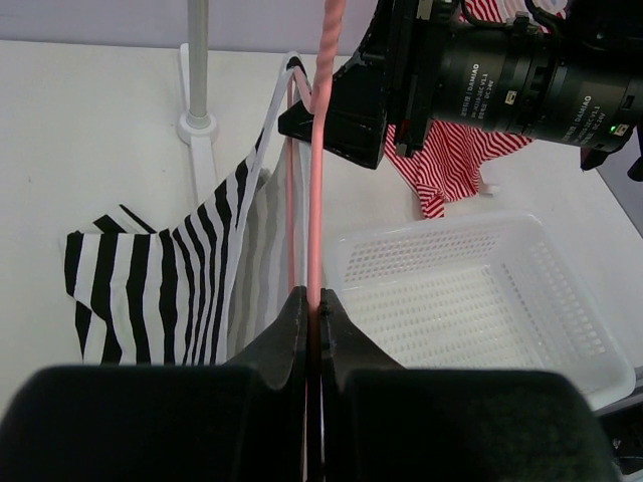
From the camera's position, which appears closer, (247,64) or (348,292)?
(348,292)

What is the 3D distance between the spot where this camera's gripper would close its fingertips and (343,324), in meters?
0.047

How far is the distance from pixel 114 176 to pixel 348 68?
1.471ft

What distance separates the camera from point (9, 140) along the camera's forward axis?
0.537m

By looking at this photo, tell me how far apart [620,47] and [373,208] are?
0.454 meters

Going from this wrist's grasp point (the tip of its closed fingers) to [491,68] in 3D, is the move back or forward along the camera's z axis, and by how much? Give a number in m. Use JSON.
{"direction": "forward", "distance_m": 0.055}

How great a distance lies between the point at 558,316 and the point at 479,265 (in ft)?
0.426

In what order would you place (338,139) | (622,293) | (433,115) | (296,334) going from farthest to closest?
(622,293), (338,139), (433,115), (296,334)

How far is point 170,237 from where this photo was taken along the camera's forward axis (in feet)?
1.697

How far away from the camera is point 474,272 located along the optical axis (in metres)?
0.614

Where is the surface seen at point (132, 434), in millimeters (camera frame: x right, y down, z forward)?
(-15, 15, 30)

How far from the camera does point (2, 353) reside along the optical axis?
0.417 meters

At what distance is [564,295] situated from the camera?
0.532 metres

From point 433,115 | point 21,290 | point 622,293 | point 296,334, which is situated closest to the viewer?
point 296,334

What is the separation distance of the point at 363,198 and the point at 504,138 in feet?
0.741

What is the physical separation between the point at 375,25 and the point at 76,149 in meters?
0.519

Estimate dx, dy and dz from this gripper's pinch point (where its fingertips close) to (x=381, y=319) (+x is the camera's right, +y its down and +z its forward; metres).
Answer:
(0.082, 0.084, 0.389)

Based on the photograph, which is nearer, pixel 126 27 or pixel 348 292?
pixel 348 292

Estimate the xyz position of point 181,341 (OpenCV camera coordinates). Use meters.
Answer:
(-0.168, 0.115, 0.462)

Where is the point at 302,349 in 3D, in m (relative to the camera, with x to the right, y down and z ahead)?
(-0.004, 0.024, 0.088)

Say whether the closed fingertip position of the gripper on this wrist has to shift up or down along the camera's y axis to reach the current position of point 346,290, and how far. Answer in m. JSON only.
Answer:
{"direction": "down", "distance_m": 0.045}

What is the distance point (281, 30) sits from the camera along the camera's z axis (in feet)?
2.377

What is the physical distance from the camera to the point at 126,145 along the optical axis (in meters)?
0.578

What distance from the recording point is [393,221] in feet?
2.057

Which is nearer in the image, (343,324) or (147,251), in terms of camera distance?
(343,324)

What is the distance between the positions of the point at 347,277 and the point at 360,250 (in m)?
0.052

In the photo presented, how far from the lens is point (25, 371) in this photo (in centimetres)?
41.4
